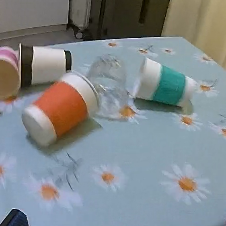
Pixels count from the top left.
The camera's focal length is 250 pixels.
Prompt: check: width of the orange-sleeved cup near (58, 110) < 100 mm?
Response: yes

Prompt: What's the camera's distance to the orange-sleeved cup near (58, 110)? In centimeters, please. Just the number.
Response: 29.6

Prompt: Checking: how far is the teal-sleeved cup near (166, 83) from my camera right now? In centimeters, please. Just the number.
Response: 38.5

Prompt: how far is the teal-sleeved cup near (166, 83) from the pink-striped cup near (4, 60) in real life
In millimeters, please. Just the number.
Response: 257

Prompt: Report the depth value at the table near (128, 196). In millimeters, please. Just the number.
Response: 282

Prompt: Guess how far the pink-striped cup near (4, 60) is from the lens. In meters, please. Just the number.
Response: 0.329

